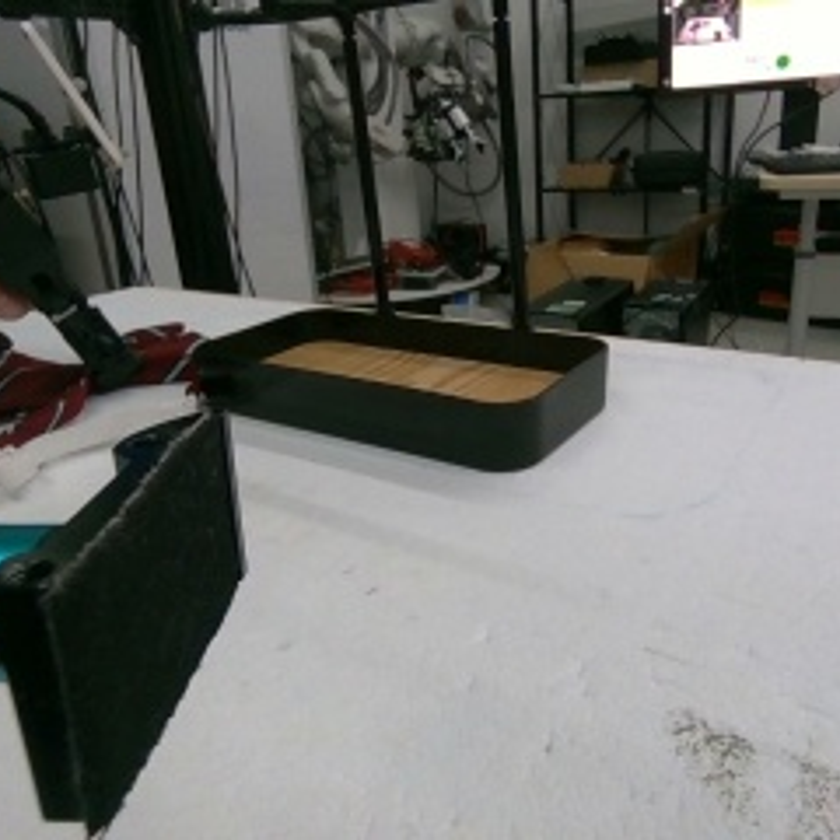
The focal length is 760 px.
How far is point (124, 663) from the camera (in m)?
0.074
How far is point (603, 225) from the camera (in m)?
3.164
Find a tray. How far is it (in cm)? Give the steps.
Pixel: (460, 365)
Edges: (200, 366), (600, 410)
Span in the image = sqrt((600 - 200)^2 + (410 - 366)^2) = 402 px
Actual span ≈ 19.8 cm
Distance = focal length * actual span / span in the image = 760 * 19.8 / 402 = 37.4 cm
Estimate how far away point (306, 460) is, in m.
0.327
